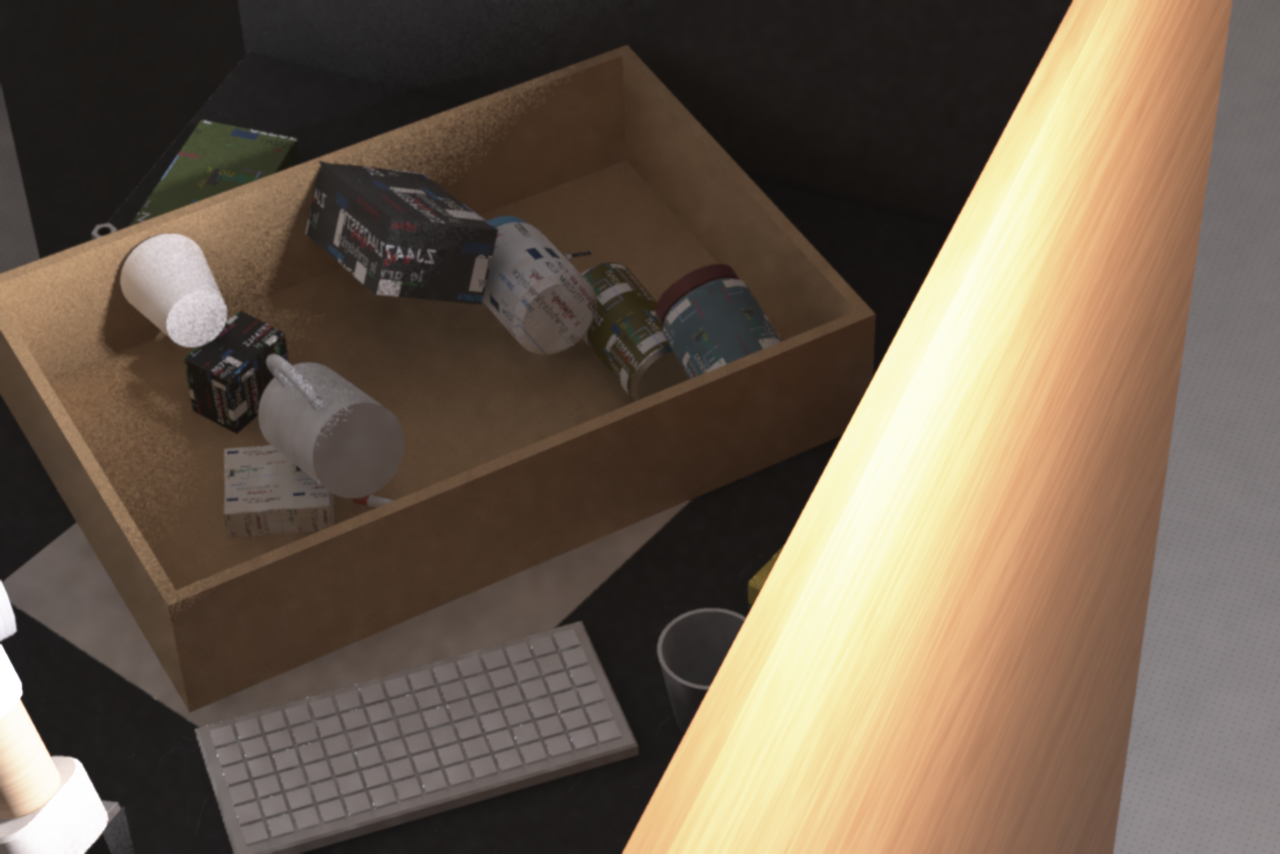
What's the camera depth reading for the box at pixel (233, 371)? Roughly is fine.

8 feet

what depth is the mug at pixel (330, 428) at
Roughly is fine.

7 feet

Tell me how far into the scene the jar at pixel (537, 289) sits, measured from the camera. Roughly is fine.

8 feet

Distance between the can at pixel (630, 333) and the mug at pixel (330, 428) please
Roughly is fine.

1 foot

